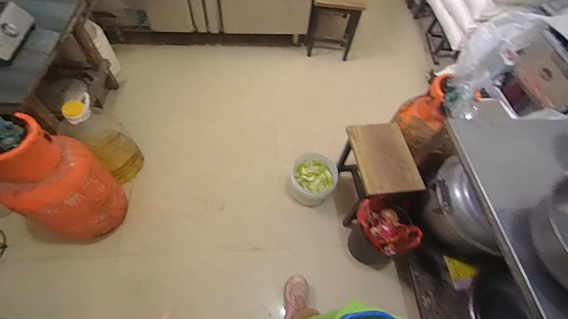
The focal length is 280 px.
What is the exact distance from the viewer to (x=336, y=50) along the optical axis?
2275mm

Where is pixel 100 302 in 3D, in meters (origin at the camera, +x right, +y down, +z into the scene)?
(-0.887, 0.689, 1.346)

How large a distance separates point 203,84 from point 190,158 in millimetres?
666

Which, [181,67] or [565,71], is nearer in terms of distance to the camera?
[565,71]

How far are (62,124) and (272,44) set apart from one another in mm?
1561

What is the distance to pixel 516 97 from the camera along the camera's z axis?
171.7 centimetres

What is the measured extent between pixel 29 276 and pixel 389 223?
1.824 m

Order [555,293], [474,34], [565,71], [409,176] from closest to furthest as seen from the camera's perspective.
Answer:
[555,293]
[409,176]
[565,71]
[474,34]

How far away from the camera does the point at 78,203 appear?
1.109m

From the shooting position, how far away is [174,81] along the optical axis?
2.078 m

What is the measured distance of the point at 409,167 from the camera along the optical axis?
4.001 ft

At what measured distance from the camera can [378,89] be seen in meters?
2.088

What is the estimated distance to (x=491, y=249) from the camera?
3.474 ft

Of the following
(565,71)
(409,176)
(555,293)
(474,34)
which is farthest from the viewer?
(474,34)

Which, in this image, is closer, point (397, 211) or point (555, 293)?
point (555, 293)

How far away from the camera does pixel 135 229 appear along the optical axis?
1.491 meters

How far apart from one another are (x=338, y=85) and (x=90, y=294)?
1.919 meters

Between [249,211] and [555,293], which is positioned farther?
[249,211]

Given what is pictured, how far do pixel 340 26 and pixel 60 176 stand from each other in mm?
2074

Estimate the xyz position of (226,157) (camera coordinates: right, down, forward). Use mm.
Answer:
(-348, -15, 1679)

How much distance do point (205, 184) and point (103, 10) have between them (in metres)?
1.428

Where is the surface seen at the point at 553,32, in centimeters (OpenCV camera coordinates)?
(131.1, -62.0, 135.8)

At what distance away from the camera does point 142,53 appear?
2237 millimetres
